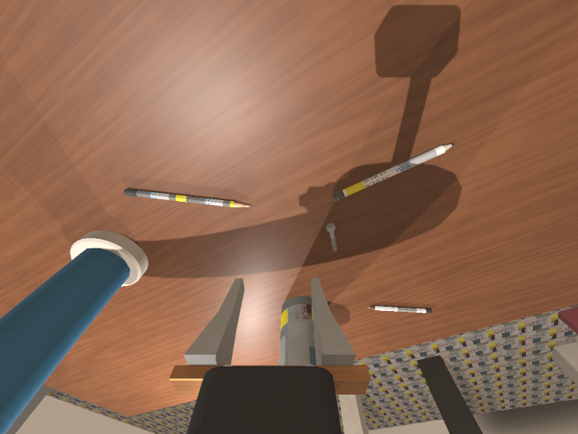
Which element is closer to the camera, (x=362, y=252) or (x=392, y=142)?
(x=392, y=142)

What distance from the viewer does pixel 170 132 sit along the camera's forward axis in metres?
0.217

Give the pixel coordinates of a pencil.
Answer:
(182, 198)

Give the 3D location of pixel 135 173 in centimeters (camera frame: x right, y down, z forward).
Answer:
(-17.4, -5.0, 24.1)

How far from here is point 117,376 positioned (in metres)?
0.515

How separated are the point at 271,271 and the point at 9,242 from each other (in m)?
0.369

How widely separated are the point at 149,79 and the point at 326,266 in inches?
11.58

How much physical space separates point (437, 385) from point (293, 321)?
2.585 metres

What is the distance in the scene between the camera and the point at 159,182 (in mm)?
246

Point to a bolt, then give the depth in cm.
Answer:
(331, 228), 26.4 cm

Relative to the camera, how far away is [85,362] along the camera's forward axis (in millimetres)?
480

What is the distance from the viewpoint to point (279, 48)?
181mm

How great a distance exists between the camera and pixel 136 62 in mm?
187

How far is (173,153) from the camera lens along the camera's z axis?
8.99 inches

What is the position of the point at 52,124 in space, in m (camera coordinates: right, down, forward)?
(-0.239, -0.094, 0.215)

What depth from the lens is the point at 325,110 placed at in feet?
0.672

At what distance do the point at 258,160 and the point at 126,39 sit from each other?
14.5 cm

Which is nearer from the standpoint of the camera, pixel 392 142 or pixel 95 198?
pixel 392 142

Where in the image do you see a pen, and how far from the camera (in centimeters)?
[392, 171], 22.8 centimeters
